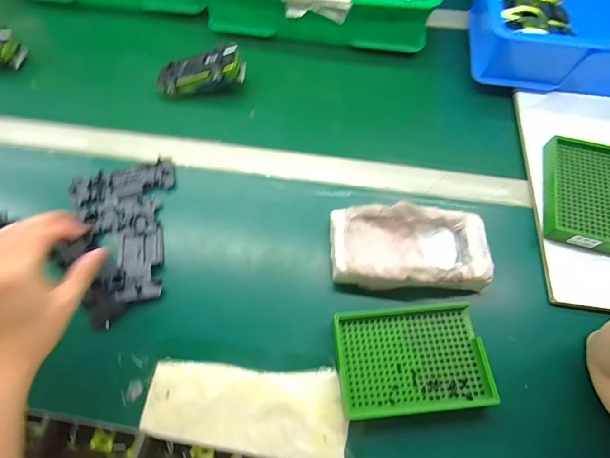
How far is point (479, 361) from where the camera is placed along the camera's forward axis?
0.307m

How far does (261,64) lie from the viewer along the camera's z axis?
0.578 m

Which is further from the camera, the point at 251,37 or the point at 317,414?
the point at 251,37

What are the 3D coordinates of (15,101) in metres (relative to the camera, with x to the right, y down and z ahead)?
(-0.478, -0.211, 0.533)

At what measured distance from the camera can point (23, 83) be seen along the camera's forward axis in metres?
0.548

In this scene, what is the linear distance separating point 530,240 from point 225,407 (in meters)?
0.384

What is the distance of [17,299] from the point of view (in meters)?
0.239

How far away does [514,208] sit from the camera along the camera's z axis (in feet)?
1.289

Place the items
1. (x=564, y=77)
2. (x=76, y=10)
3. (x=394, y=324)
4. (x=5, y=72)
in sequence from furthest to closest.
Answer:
(x=76, y=10)
(x=5, y=72)
(x=564, y=77)
(x=394, y=324)

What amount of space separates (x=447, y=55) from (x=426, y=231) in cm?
36.5

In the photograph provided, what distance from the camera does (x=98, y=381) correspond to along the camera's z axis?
1.040 ft

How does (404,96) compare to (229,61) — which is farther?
(404,96)

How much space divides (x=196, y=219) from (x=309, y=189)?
148mm

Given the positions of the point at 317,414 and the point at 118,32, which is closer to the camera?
the point at 317,414

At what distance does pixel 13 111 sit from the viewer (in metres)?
0.523

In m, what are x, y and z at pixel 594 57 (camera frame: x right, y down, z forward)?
(0.365, -0.217, 0.407)

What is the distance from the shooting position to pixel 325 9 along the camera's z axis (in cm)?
48.0

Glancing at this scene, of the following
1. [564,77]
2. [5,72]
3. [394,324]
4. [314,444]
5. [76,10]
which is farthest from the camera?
[76,10]

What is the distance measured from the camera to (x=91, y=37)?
59.2 cm

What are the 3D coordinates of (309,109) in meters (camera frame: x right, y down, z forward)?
(0.009, -0.227, 0.614)

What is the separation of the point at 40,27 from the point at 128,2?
0.168 m

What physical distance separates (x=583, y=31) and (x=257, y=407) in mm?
988

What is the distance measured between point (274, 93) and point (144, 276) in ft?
1.357
